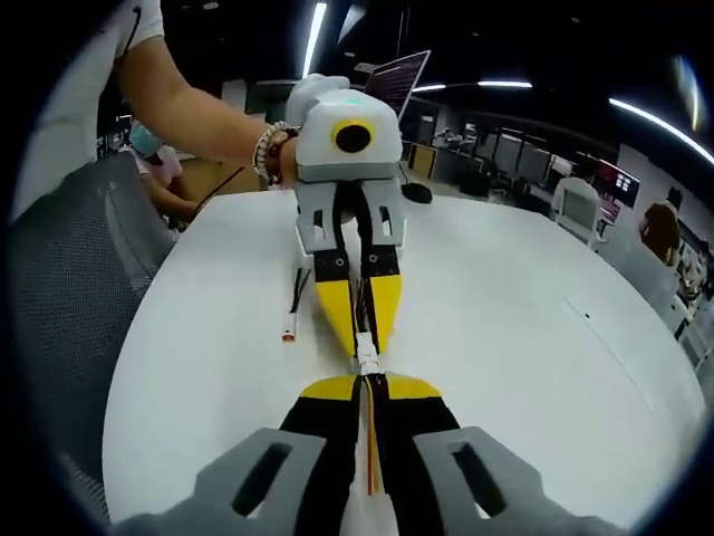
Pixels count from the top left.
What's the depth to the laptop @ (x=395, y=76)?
476 millimetres

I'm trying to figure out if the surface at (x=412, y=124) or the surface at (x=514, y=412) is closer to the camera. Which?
The surface at (x=514, y=412)

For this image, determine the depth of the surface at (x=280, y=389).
142 millimetres

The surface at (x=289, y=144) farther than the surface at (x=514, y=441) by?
82 millimetres

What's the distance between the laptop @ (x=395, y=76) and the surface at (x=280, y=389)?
715 millimetres

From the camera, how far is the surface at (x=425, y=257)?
319 millimetres

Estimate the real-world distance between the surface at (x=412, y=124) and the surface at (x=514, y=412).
5995 millimetres

